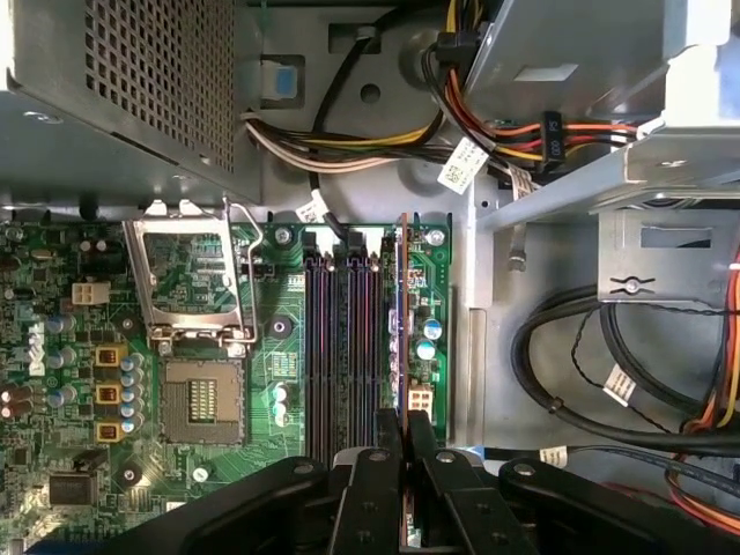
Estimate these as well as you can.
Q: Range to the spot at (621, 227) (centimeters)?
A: About 17.1 centimeters.
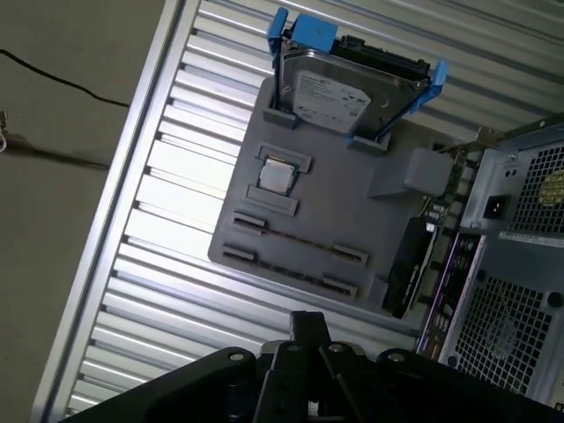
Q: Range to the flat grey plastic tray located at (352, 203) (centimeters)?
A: About 37.1 centimeters.
